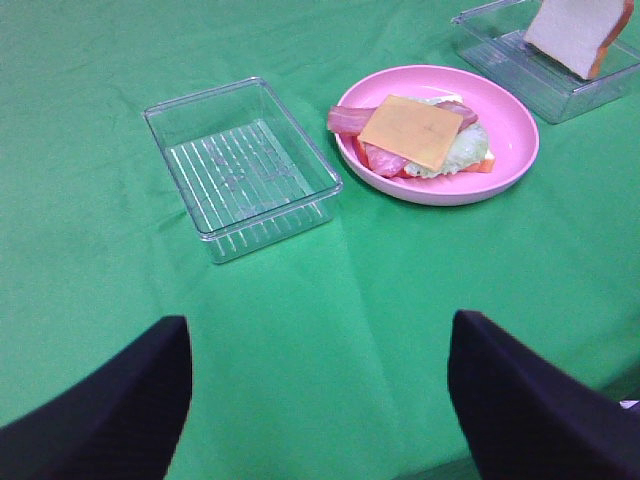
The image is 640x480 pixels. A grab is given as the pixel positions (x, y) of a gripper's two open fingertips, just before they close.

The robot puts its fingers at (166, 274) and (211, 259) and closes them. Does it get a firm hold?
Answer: No

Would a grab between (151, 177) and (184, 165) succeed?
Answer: Yes

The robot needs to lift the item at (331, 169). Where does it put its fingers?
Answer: [[257, 134], [326, 145]]

